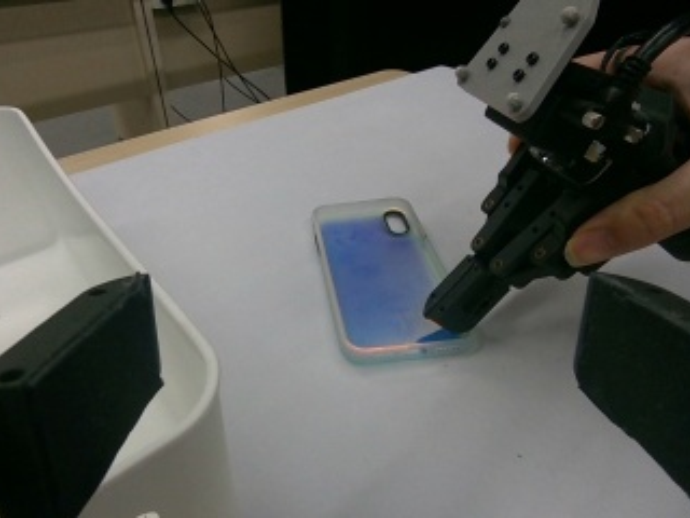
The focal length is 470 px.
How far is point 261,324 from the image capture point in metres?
0.275

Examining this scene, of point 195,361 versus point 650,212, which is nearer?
point 195,361

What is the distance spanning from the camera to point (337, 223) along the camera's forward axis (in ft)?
1.215

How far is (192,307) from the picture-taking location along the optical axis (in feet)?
0.935

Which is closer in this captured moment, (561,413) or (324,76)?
(561,413)

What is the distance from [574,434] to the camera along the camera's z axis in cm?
21.9

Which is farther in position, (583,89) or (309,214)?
(309,214)

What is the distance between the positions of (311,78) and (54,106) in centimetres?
81.0

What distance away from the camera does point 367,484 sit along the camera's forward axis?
0.197 meters

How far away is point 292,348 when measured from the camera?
259 millimetres

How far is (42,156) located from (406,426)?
23.1 centimetres

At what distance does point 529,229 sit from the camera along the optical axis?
22.7 centimetres

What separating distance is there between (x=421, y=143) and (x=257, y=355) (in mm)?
335

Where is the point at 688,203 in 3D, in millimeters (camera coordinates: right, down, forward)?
(135, -22, 186)

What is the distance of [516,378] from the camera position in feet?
0.809

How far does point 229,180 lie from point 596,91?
1.058ft

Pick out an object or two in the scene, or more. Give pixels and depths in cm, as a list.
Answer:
- desk (283, 430): 21.7 cm

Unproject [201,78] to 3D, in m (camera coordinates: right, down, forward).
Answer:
(-0.520, -0.652, 1.674)
